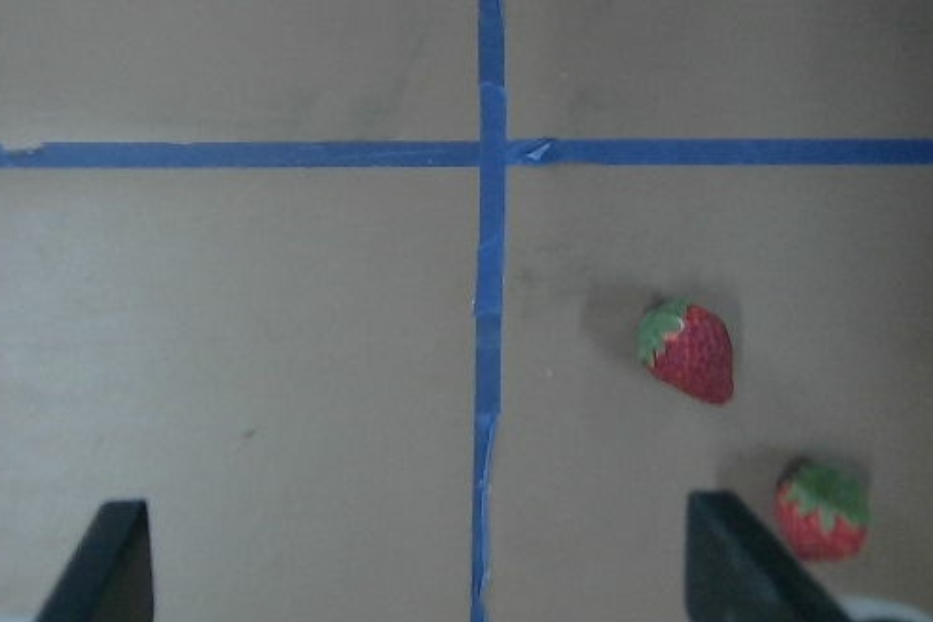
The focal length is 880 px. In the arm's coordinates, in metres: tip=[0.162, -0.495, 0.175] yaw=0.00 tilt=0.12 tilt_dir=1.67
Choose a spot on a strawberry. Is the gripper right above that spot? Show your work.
Strawberry: at (681, 338)
Where the gripper would land: (388, 357)
Offset right in the image: about 0.104 m
Offset up in the image: about 0.008 m
Image right, in the arm's axes = (cos(yaw), sin(yaw)) = (cos(0.00), sin(0.00)) = (1.000, 0.000)
Image up, in the arm's axes = (-sin(yaw), cos(yaw)) = (0.000, 1.000)
Move = offset right * image right + offset up * image up = 0.104 * (1.000, 0.000) + 0.008 * (0.000, 1.000) = (0.104, 0.008) m
Goal = tip + move = (0.162, -0.495) + (0.104, 0.008) = (0.266, -0.487) m
Distance to move = sqrt(0.104^2 + 0.008^2) = 0.104 m
Lined up (within 0.02 m)? 0.104 >= 0.02, so no
